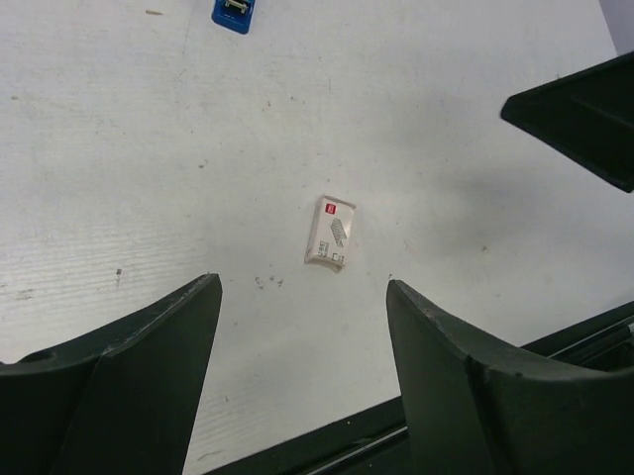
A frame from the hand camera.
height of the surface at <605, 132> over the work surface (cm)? 19.3 cm
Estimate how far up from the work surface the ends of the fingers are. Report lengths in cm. 15.0 cm
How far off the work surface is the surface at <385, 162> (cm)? 0.0 cm
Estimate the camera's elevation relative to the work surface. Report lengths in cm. 28.8 cm
